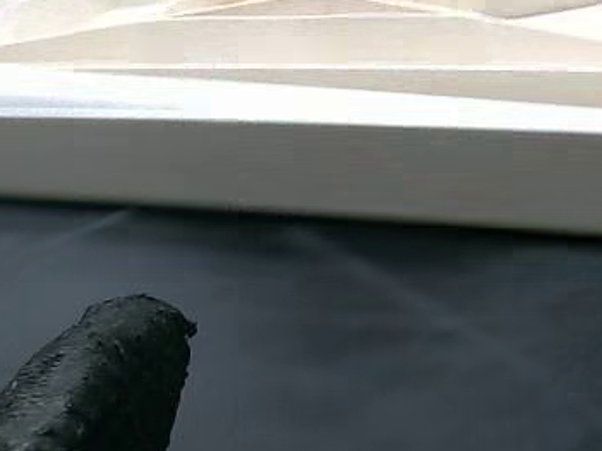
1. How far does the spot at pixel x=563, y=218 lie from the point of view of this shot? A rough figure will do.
roughly 18 cm
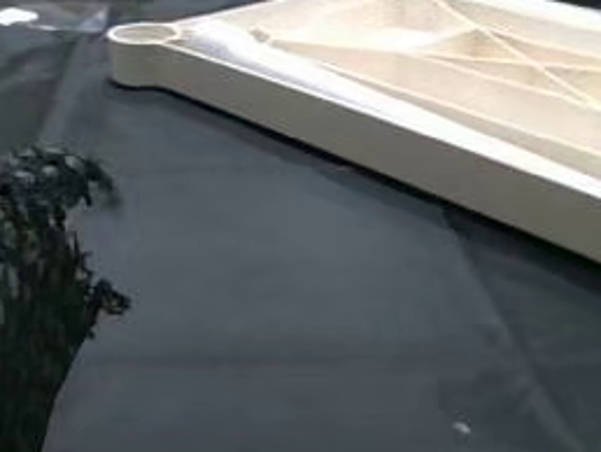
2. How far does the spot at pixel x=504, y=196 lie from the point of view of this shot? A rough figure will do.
roughly 48 cm
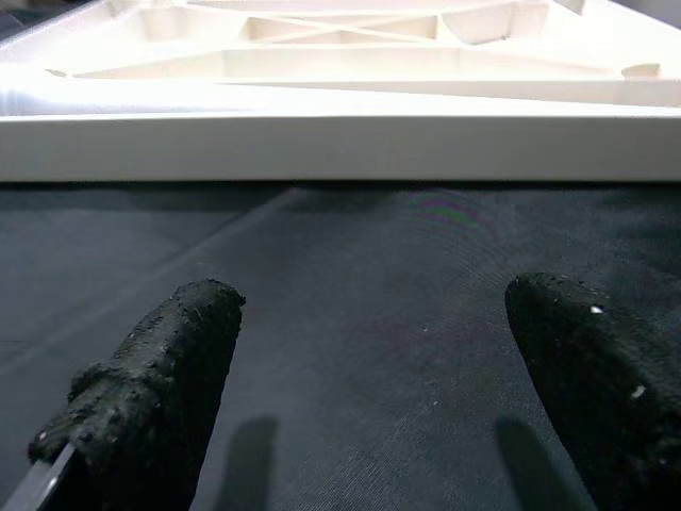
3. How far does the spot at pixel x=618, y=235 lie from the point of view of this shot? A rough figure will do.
roughly 18 cm
